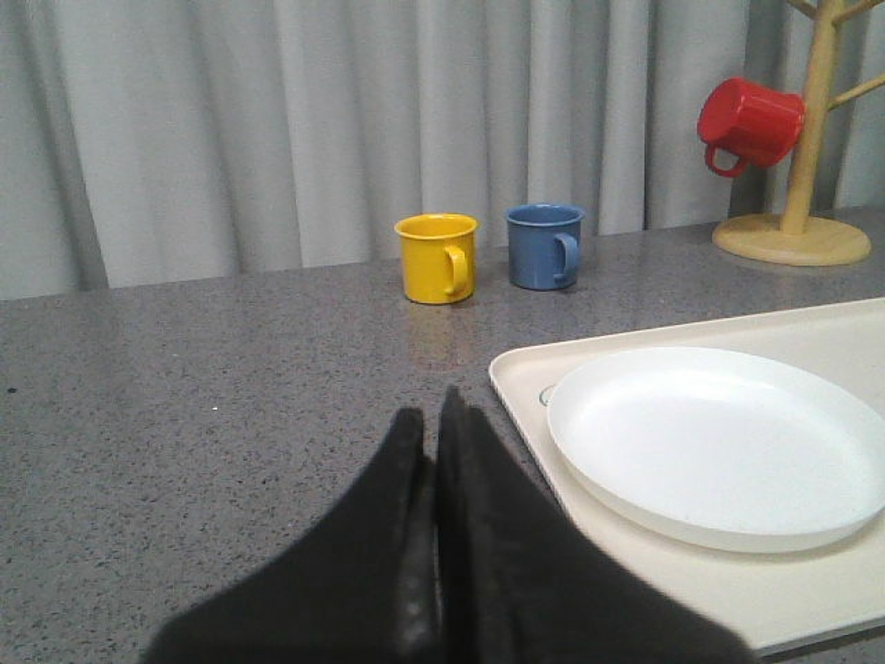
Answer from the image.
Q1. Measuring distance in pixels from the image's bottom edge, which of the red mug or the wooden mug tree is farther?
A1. the red mug

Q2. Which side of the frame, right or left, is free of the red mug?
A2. left

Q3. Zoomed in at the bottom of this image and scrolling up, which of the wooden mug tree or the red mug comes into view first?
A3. the wooden mug tree

